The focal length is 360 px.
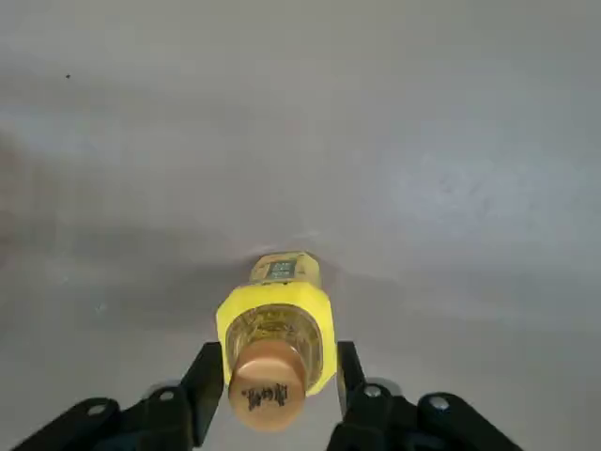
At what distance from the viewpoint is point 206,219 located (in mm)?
345

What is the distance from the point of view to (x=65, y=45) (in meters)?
0.34

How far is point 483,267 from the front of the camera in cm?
34.7

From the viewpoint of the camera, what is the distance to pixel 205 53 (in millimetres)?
339

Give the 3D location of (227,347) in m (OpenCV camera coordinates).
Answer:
(-0.035, 0.057, 0.171)

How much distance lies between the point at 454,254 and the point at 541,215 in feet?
0.30

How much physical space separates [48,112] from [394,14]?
340mm

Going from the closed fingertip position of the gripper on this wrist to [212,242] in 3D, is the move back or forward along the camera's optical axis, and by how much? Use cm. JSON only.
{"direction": "forward", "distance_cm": 19.0}

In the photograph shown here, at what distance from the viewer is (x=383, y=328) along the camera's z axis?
349 mm

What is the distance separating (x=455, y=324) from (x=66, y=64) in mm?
446

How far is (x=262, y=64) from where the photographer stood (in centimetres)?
33.9

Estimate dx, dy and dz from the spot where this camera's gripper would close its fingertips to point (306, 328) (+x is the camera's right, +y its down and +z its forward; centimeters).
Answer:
(1.1, -0.7, 1.6)

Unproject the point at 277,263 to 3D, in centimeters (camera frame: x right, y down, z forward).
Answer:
(-1.8, 2.7, 27.4)

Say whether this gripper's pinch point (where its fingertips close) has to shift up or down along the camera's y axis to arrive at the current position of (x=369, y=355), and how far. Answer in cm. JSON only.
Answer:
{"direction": "down", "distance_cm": 6.9}

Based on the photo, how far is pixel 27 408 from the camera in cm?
35.2

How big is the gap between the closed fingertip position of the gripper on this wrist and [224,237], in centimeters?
20.5

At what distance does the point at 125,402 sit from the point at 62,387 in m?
0.06

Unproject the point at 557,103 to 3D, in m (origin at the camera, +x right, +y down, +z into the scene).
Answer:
(0.243, -0.117, 0.343)

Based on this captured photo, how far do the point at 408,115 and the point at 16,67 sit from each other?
0.37 meters

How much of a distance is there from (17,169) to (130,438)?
36.1 centimetres

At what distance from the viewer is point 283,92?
0.34 m

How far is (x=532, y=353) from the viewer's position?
0.35m
